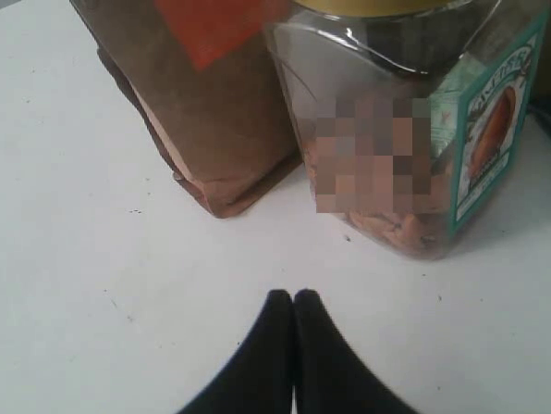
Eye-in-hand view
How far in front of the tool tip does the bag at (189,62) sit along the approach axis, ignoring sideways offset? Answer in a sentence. It's 12.4 cm.
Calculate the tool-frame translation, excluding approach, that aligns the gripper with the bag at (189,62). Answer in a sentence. Go 4.7 cm left and 5.8 cm up.
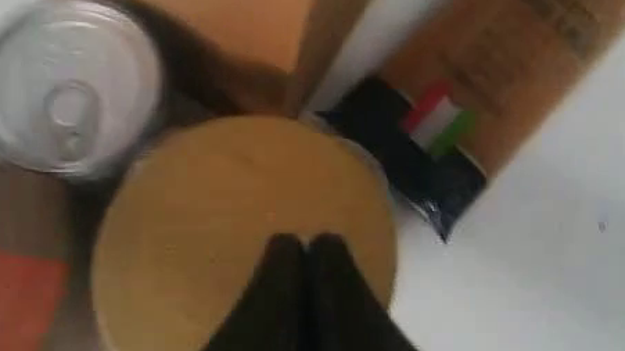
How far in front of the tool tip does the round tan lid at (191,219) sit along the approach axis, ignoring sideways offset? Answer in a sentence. It's 8.5 cm.
